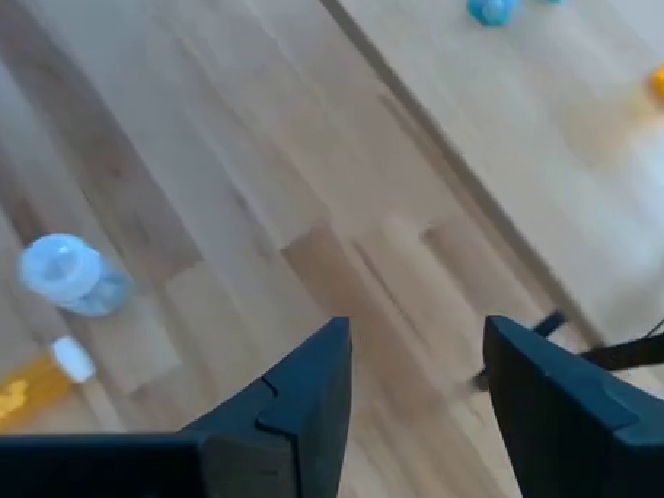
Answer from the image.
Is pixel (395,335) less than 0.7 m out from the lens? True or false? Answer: true
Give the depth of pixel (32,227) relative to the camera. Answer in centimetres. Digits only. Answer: 31.6
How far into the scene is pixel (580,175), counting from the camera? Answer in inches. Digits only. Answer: 7.8
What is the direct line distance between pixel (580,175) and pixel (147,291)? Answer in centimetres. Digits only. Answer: 25.8
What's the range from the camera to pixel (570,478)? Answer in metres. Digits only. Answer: 0.065
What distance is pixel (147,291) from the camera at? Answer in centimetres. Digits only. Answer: 30.9
